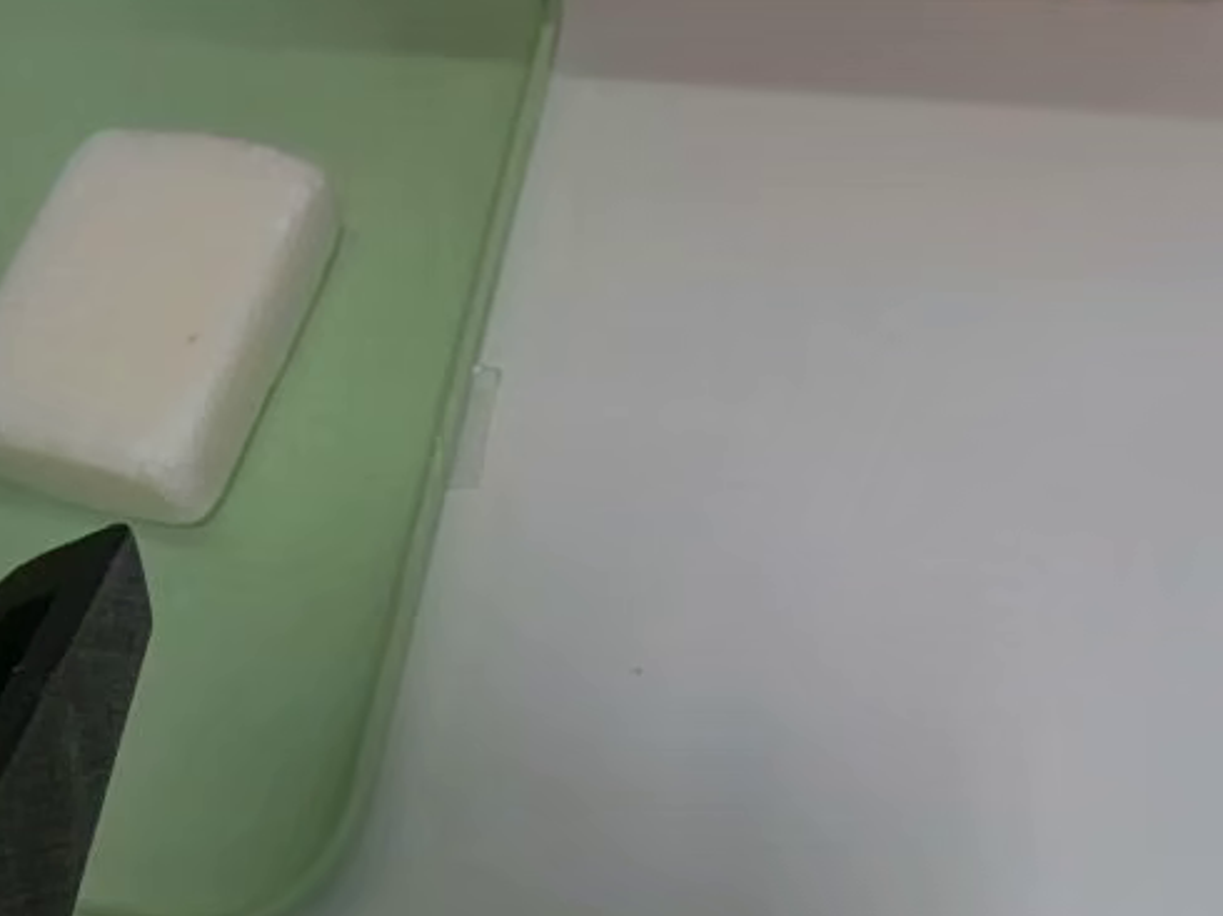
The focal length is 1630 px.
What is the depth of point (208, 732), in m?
0.33
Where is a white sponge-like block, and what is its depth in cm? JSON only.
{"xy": [165, 270], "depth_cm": 34.5}
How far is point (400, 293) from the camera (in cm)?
37.0
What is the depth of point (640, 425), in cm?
35.3
